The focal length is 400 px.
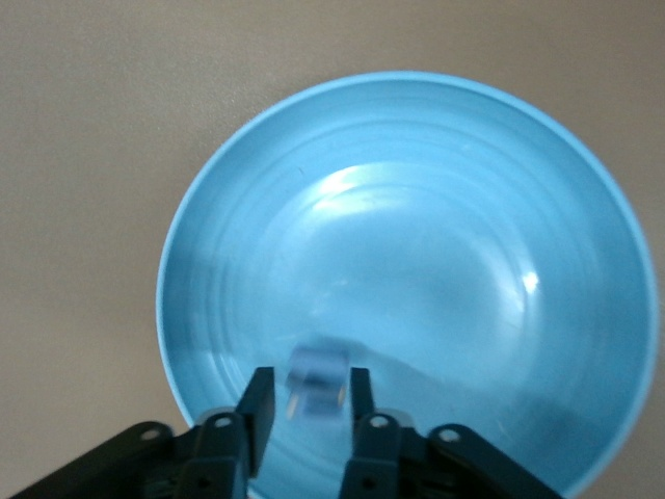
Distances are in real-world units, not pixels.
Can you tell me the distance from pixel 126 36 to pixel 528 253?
0.671ft

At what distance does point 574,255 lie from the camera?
0.524 feet

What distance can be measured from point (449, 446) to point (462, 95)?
0.395 feet

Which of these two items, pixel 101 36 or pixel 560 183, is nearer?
pixel 560 183

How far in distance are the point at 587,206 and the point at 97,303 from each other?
0.748 ft

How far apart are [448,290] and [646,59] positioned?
4.78 inches

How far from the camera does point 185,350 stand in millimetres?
181

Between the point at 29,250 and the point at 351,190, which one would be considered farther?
the point at 29,250

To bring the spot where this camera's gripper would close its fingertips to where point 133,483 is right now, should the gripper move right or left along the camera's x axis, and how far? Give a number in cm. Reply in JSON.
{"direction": "left", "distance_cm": 4.1}

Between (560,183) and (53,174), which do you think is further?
(53,174)

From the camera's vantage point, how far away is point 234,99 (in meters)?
0.18

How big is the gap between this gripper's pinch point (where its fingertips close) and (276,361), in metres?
0.03

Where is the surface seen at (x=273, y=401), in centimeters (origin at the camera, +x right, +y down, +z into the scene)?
(-2.5, 5.9, 16.1)

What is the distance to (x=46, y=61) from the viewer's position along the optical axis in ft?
0.63

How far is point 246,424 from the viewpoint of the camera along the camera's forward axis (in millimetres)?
122

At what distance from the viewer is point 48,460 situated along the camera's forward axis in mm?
220

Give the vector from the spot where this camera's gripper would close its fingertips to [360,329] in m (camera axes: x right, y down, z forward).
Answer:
(0.021, -0.028, 0.020)

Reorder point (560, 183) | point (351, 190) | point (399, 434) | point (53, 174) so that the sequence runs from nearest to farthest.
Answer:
point (399, 434)
point (560, 183)
point (351, 190)
point (53, 174)

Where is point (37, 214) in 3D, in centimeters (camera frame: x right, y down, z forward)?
(-15.1, -2.0, 20.2)

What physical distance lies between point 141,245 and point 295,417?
111 millimetres

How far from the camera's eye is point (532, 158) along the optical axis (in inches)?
6.05

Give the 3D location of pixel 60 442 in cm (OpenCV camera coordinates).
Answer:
(-15.0, 10.3, 21.8)

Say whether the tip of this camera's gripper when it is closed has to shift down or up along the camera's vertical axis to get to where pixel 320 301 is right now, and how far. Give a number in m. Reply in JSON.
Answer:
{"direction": "up", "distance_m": 0.040}

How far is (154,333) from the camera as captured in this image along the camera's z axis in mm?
203

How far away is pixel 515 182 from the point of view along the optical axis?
160 millimetres

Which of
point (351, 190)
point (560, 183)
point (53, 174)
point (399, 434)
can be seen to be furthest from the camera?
point (53, 174)
